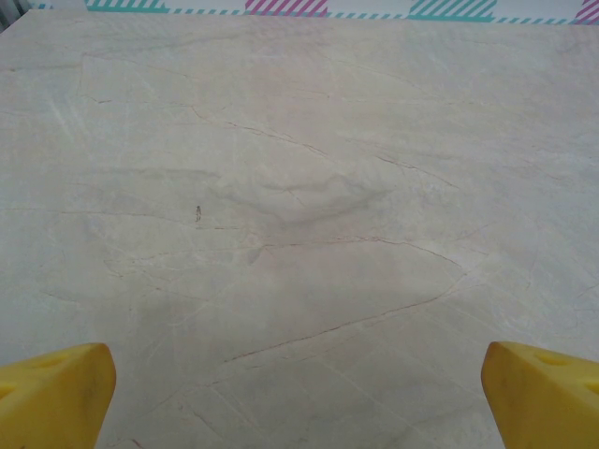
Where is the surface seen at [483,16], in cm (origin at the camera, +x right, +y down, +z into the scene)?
(20.3, -22.4, 38.9)

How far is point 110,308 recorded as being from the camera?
0.161m

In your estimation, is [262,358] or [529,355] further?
[262,358]

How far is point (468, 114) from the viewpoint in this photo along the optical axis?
10.15 inches

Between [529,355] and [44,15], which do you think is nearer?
[529,355]

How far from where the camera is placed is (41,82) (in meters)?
0.278

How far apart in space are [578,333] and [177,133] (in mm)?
241

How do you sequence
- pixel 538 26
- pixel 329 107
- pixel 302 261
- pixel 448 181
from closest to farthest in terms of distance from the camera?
1. pixel 302 261
2. pixel 448 181
3. pixel 329 107
4. pixel 538 26

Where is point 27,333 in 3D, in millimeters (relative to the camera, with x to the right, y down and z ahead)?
(-112, 45, 153)

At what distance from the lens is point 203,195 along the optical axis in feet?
0.672

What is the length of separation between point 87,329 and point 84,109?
17.2 cm

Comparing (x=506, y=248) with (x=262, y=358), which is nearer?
(x=262, y=358)

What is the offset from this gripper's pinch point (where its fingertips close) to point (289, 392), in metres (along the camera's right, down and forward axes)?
(-0.003, 0.029, 0.047)

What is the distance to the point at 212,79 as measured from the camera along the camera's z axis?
28.3 cm

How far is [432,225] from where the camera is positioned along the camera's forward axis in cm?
19.3

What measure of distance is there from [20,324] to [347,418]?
0.142 m

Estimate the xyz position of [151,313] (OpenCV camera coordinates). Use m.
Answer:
(-0.062, 0.038, 0.159)

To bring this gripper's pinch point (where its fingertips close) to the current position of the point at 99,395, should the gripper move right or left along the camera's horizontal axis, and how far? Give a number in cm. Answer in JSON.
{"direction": "left", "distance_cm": 4.8}

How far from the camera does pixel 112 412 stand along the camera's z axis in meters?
0.134

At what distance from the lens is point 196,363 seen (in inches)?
5.77

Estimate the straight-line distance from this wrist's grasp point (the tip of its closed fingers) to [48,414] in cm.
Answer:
5.4

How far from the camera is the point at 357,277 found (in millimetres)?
173

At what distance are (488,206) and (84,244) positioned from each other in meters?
0.214

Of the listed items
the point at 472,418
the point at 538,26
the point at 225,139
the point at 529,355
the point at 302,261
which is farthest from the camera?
the point at 538,26

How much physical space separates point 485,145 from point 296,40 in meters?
0.190

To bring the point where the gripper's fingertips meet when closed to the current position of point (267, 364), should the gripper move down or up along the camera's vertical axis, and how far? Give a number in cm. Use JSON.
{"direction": "down", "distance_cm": 2.0}

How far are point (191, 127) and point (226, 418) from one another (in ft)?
0.592
